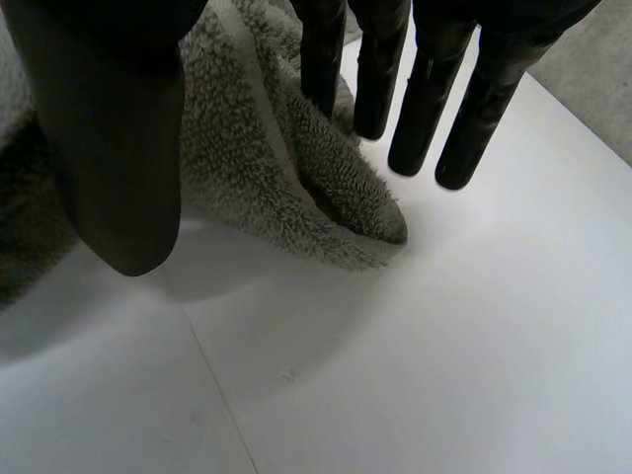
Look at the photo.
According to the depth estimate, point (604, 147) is 45.3 centimetres from the camera.
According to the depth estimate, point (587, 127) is 46.6 centimetres from the camera.
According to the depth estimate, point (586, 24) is 46.2 centimetres from the camera.
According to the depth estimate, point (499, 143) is 39.0 centimetres from the camera.
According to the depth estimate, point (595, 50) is 46.0 centimetres from the camera.
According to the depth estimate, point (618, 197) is 39.4 centimetres from the camera.
